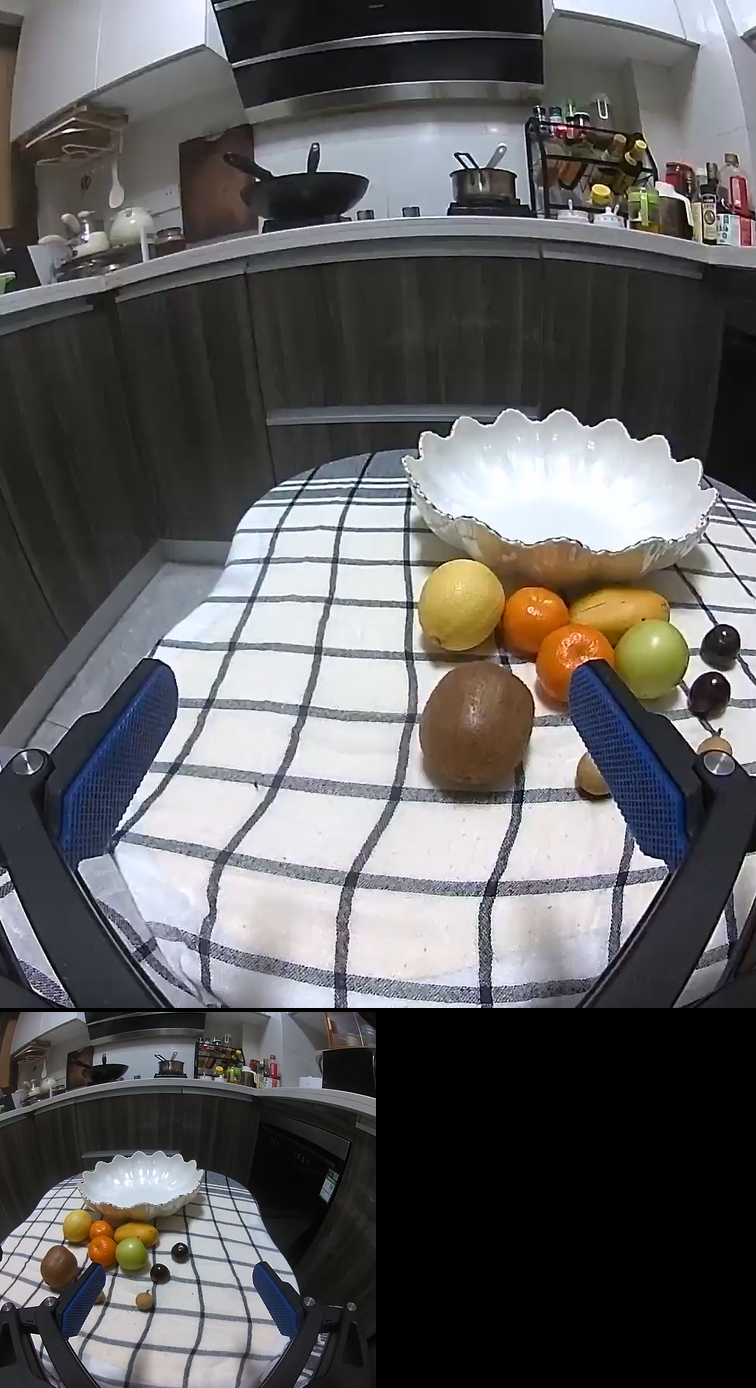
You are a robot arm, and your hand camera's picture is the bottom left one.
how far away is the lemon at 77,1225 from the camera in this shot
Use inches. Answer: 10.2
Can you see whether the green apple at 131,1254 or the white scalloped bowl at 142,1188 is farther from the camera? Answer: white scalloped bowl
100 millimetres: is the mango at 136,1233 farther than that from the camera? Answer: yes
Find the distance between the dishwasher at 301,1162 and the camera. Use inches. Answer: 19.3
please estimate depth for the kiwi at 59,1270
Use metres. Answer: 0.178
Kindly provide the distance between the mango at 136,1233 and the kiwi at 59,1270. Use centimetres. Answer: 13.5
